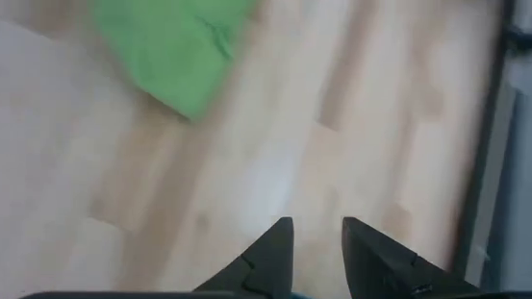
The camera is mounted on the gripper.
Does the lime green microfiber towel at [169, 37] lie left or right of the jaws? Answer: Left.
What is the depth gap between the gripper fingertips and the lime green microfiber towel at [169, 37], along the approach direction only? Answer: 26.2 centimeters.
